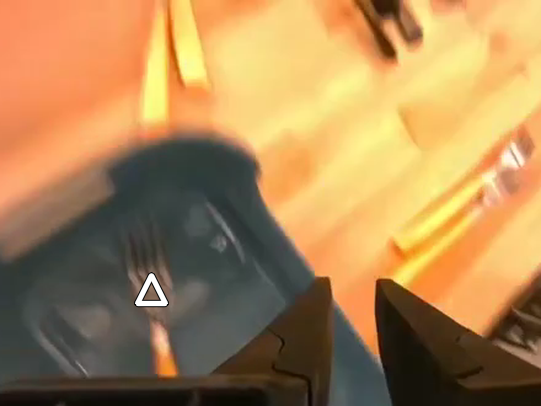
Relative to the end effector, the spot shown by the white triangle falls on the left.
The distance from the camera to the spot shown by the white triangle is 11.5 inches.
